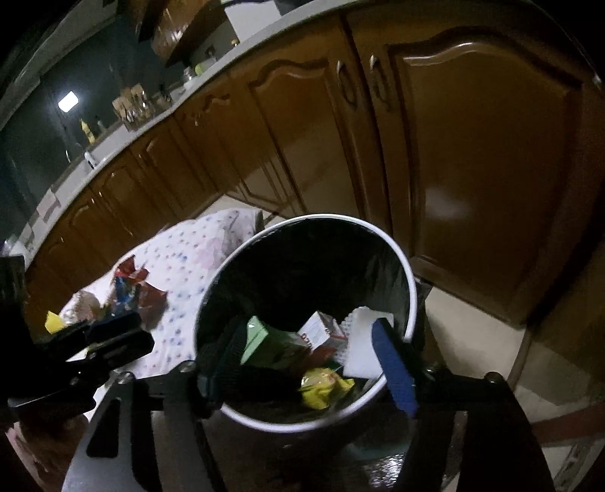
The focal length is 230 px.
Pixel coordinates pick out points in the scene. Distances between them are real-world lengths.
The spot at pixel x=311, y=102 and the spot at pixel x=340, y=249 sit about 16.3 in from each other.
The spot at pixel x=457, y=248 and the spot at pixel x=159, y=171 sit about 62.8 in from each other.
The spot at pixel x=405, y=161 and the spot at pixel x=407, y=84 sit about 6.5 in from each other.
Measured from the camera, the spot at pixel x=405, y=161 is 16.2 in away.
The image puts the spot at pixel x=130, y=127 at a depth of 45.4 in.
In this image, the depth of the spot at pixel x=407, y=84 is roughly 11.0 in.
